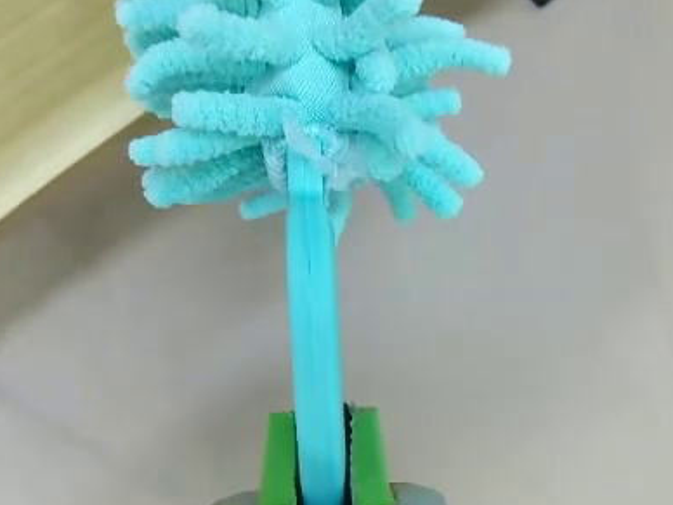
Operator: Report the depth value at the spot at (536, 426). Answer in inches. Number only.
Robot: 13.1
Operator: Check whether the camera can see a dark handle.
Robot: nope
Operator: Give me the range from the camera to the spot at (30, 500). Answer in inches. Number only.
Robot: 12.2
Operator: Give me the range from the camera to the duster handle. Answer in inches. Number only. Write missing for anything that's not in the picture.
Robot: 4.7
